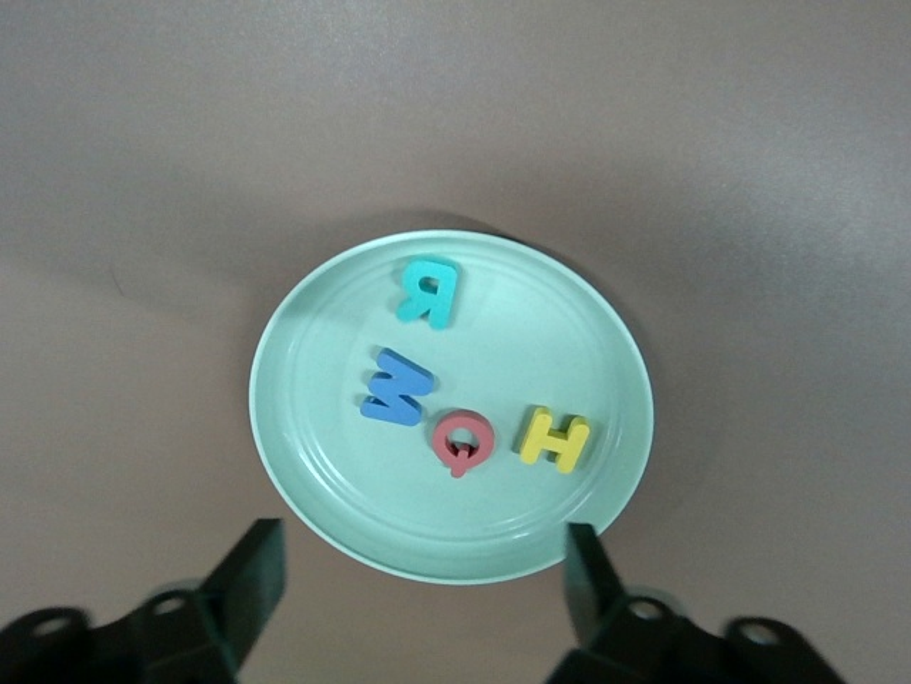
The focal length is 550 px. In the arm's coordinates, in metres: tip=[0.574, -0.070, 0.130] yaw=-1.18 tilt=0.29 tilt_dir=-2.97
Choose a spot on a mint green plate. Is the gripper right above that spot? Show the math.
Mint green plate: pixel (533, 338)
Spot straight below the gripper: (456, 374)
Gap right in the image ≈ 0.040 m
Gap up in the image ≈ 0.020 m
Image right, in the arm's axes = (cos(yaw), sin(yaw)) = (cos(-1.18), sin(-1.18)) = (0.381, -0.925)
Image up, in the arm's axes = (-sin(yaw), cos(yaw)) = (0.925, 0.381)
Move = gap right · image right + gap up · image up = 0.040 · (0.381, -0.925) + 0.020 · (0.925, 0.381) = (0.034, -0.029) m
Goal = tip + move = (0.574, -0.070) + (0.034, -0.029) = (0.608, -0.099) m
Distance to move = √(0.034² + (-0.029)²) = 0.045 m
Lined up (within 0.02 m)? 0.045 ≥ 0.02, so no
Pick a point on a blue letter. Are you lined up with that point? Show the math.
Blue letter: pixel (406, 381)
Spot straight below the gripper: (456, 374)
Gap right in the image ≈ -0.025 m
Gap up in the image ≈ 0.000 m
Image right, in the arm's axes = (cos(yaw), sin(yaw)) = (cos(-1.18), sin(-1.18)) = (0.381, -0.925)
Image up, in the arm's axes = (-sin(yaw), cos(yaw)) = (0.925, 0.381)
Move = gap right · image right + gap up · image up = -0.025 · (0.381, -0.925) + 0.000 · (0.925, 0.381) = (-0.010, 0.023) m
Goal = tip + move = (0.574, -0.070) + (-0.010, 0.023) = (0.564, -0.047) m
Distance to move = √((-0.010)² + 0.023²) = 0.025 m
Lined up (within 0.02 m)? 0.025 ≥ 0.02, so no
